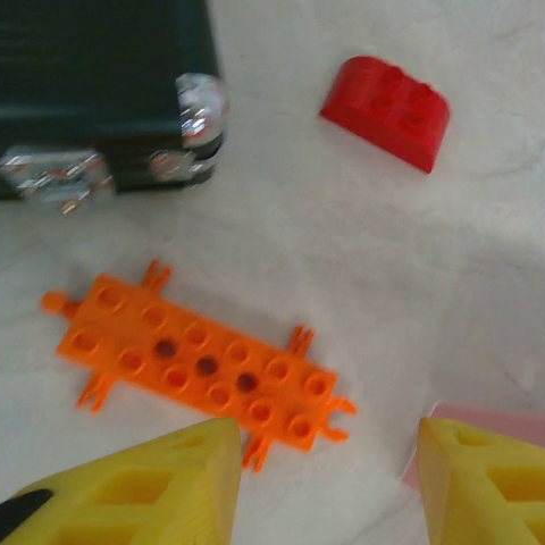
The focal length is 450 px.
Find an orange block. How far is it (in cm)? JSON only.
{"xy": [128, 334], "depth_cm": 15.4}
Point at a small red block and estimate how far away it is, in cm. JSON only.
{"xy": [375, 101], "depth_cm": 20.6}
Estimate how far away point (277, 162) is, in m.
0.20
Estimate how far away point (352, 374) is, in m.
0.20
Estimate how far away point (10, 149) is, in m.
0.12
